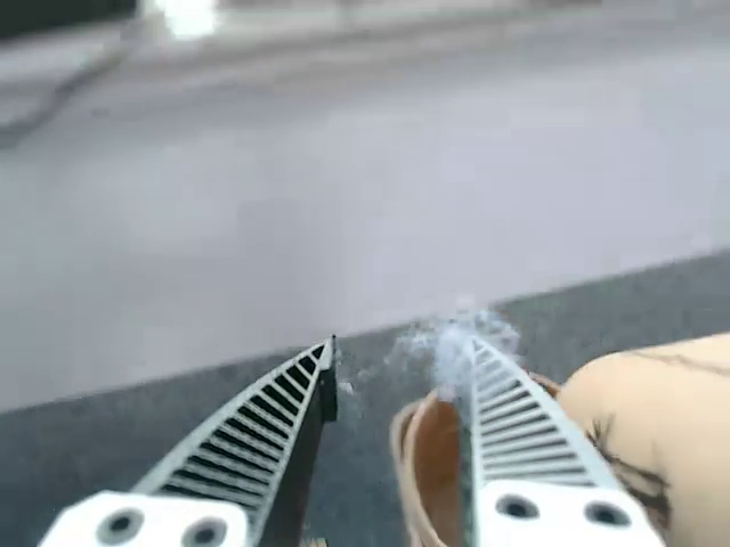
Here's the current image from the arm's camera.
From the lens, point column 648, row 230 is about 43.8cm away.
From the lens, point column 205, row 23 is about 23.3cm away.
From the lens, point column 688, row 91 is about 34.8cm away.
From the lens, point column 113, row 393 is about 41.3cm away.
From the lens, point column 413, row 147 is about 33.0cm away.
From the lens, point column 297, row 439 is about 10.1cm away.
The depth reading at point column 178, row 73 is 25.3cm.
